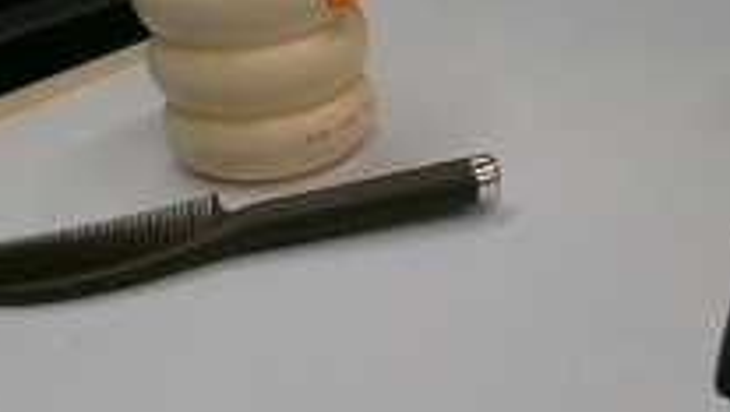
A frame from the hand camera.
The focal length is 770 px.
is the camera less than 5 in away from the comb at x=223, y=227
No
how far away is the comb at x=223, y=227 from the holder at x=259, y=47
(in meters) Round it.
Around 0.08 m
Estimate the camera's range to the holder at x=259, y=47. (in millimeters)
Around 312 mm
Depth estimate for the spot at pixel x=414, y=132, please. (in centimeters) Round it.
Around 38 cm
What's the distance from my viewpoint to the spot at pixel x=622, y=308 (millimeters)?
Around 256 mm
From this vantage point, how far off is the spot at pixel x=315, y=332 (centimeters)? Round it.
Around 25 cm
